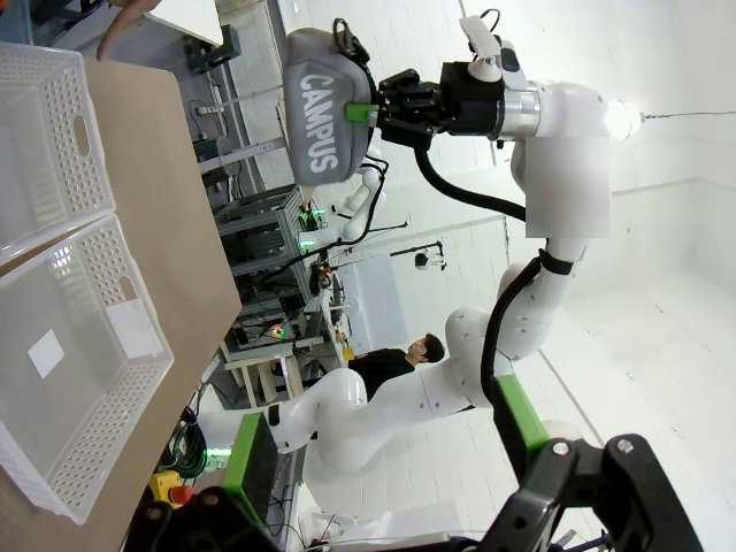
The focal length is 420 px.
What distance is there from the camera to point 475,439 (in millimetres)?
3016

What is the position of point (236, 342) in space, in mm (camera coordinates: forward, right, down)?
(2939, -969, 436)

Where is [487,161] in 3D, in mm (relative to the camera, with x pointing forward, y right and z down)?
(3870, 1157, -1183)

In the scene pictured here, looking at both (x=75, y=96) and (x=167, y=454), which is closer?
(x=75, y=96)

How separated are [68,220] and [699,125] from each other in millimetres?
5338

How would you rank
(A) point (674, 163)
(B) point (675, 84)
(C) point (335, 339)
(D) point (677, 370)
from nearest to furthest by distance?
(C) point (335, 339), (D) point (677, 370), (B) point (675, 84), (A) point (674, 163)

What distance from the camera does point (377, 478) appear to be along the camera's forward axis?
2.942m

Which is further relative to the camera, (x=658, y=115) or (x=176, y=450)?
(x=658, y=115)

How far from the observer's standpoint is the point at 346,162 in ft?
1.698

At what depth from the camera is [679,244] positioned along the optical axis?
4036 millimetres

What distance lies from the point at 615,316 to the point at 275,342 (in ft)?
11.104

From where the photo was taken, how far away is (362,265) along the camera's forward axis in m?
3.319

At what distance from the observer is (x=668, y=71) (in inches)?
127.03

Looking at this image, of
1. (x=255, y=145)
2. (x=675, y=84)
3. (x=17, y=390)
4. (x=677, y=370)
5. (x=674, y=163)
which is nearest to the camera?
(x=17, y=390)

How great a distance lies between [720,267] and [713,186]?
0.899 m

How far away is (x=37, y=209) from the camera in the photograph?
371 mm

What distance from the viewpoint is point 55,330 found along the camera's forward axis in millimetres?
379

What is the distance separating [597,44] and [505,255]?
2.422 meters

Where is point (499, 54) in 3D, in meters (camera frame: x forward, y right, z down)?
(0.416, 0.151, -0.262)

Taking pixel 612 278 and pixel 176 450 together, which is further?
pixel 612 278

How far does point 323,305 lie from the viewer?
2.640 m

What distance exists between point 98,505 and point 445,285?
397.6cm

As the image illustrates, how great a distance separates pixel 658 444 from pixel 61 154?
3325 mm
